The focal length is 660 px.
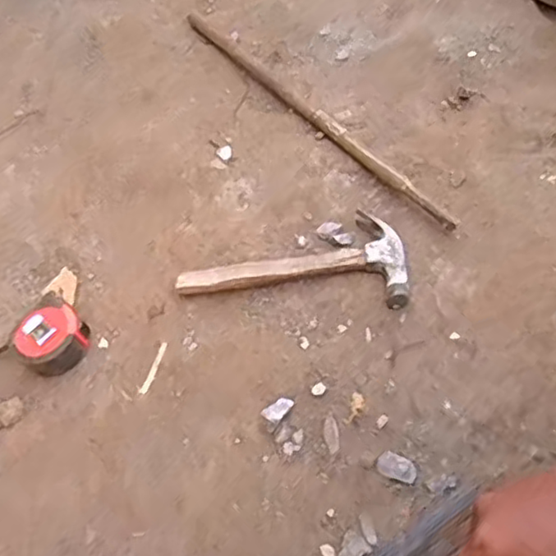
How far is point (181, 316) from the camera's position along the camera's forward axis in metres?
0.786

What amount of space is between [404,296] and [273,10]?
1.938 feet

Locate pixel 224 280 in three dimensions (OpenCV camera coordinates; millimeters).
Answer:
(-59, 1, 771)

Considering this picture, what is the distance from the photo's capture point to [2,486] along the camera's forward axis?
71.6 cm

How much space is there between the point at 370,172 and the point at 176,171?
26.3 cm

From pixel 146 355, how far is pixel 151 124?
0.360 metres

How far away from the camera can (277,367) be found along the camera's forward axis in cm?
74.5

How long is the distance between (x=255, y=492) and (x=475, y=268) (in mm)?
345

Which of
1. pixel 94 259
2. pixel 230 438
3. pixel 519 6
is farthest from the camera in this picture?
pixel 519 6

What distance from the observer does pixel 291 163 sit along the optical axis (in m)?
0.880

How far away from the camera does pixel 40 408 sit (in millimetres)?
762

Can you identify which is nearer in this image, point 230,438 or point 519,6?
point 230,438

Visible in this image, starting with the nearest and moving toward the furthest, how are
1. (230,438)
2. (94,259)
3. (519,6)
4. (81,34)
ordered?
(230,438) → (94,259) → (519,6) → (81,34)

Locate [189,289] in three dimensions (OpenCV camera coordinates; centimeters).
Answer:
(-10.0, 1.1, 77.8)

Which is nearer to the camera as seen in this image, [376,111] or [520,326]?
[520,326]

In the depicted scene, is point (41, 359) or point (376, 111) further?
point (376, 111)

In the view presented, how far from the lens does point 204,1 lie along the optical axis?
1.097 m

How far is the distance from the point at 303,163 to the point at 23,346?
40.0 centimetres

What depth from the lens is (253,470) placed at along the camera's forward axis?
0.697m

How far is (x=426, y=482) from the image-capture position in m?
0.650

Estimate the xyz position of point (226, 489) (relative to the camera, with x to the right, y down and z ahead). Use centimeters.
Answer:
(-4.8, 20.8, 69.1)

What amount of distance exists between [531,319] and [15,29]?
939 mm

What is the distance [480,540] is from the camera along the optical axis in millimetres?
402
